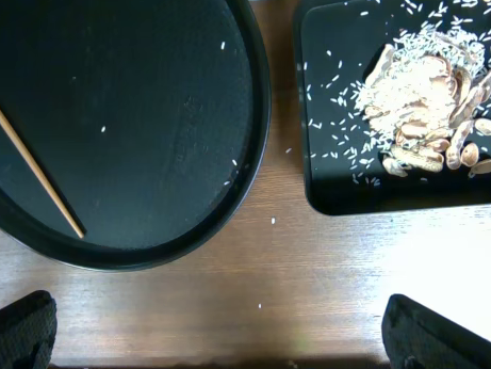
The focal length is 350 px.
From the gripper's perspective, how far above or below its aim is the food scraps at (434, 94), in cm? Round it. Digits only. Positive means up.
2

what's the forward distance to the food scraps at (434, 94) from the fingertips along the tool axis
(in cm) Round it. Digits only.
23

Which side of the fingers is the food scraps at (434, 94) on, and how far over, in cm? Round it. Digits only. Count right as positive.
18

